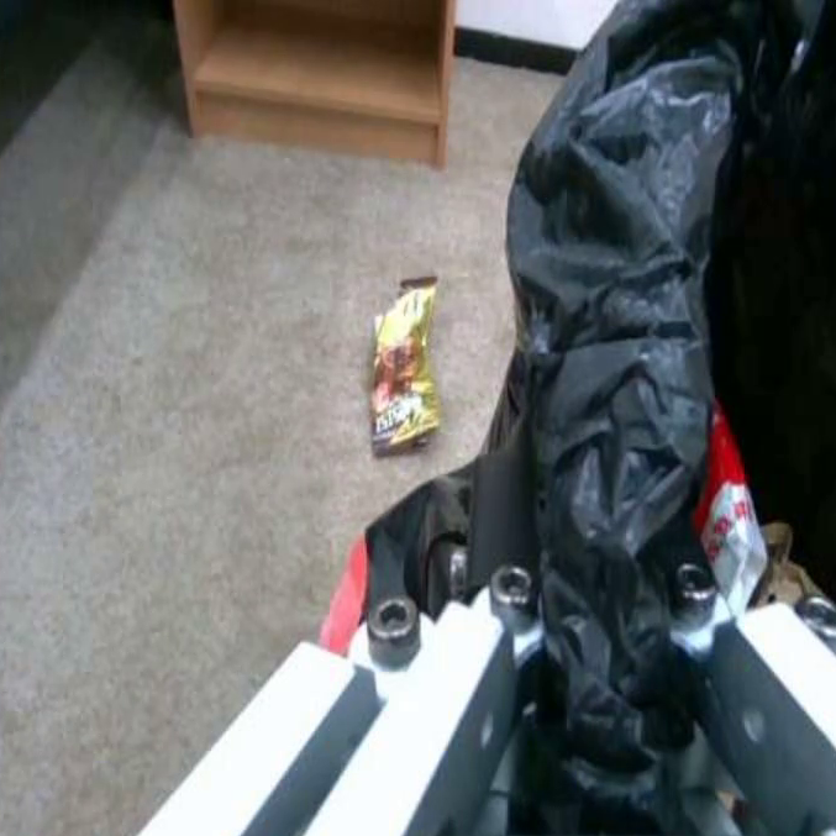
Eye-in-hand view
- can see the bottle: N
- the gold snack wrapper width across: 7.0 centimetres
